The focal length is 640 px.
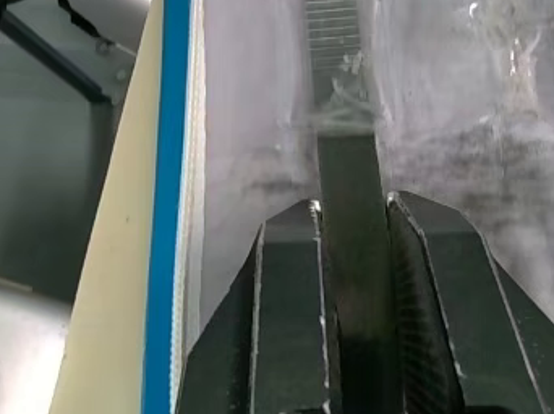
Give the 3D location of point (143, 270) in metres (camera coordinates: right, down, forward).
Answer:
(-0.022, 0.010, 0.105)

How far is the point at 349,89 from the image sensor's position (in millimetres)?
110

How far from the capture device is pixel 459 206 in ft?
0.342

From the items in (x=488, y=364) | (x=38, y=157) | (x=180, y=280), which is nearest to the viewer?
(x=488, y=364)

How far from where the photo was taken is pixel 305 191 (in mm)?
106

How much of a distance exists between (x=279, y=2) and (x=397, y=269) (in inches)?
2.15

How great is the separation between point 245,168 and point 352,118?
0.80 inches

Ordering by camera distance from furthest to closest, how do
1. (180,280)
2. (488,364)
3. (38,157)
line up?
(38,157), (180,280), (488,364)

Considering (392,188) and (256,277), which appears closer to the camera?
(256,277)

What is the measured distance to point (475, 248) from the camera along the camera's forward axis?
86 mm

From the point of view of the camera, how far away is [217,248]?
0.105 meters

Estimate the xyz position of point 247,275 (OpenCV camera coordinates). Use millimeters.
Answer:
(-4, 9, 87)

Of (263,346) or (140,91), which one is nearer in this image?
(263,346)

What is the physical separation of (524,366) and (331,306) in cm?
2.1

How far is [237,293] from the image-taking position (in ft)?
0.272

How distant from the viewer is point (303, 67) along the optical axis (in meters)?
0.112

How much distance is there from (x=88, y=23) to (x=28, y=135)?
1.871 feet

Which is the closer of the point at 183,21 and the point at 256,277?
the point at 256,277

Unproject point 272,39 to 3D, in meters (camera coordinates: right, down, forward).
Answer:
(-0.001, -0.031, 0.114)

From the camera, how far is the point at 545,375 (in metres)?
0.063

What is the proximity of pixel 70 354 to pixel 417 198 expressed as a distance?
0.060 metres

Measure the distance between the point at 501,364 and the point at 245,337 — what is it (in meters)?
0.027

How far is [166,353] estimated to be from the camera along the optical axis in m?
0.093
